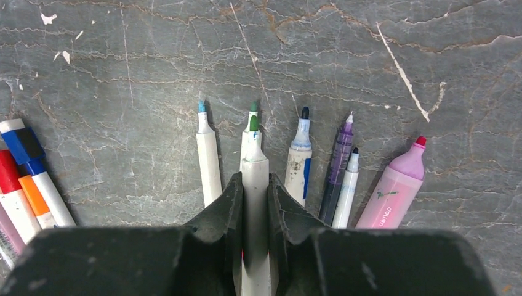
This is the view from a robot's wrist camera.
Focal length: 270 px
Is the target, the dark-tipped pen at pixel (x=299, y=157), left or right of where the fingers are?
(a) right
(b) left
(a)
How far past the fingertips, in the pointing direction, is the blue-tipped white pen at pixel (x=208, y=163)?
(a) 11 mm
(b) 22 mm
(b)
How far in front of the end effector tip, along its axis, is the purple pen at pixel (x=339, y=166)? Report lengths in millimeters.
18 mm
Tell me the sideways distance I'd have to cover to line up with the pink highlighter.
(a) 87 mm right
(b) 87 mm left
(a)
Which one are the fingertips closer to: the white green-tipped pen at pixel (x=253, y=166) or the slim white pen at pixel (x=348, y=185)?
(a) the slim white pen
(b) the white green-tipped pen
(b)
Would the tool's pointing direction hit within 29 mm of the purple pen at pixel (x=339, y=166)?
(a) No
(b) Yes
(a)
Would the gripper still be short of the dark-tipped pen at pixel (x=299, y=157) after advancing 8 mm in the direction it points?
(a) No
(b) Yes
(b)
